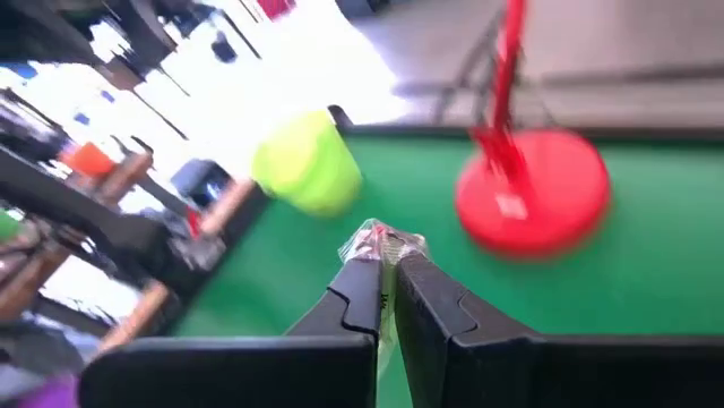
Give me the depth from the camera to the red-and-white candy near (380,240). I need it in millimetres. ~102 millimetres
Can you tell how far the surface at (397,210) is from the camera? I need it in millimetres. ~486 millimetres
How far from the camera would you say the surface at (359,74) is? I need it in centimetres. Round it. ~285 centimetres
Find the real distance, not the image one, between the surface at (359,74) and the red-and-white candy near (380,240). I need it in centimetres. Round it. ~293 centimetres
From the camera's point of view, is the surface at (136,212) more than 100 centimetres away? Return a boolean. false
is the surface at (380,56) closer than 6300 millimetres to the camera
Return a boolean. true
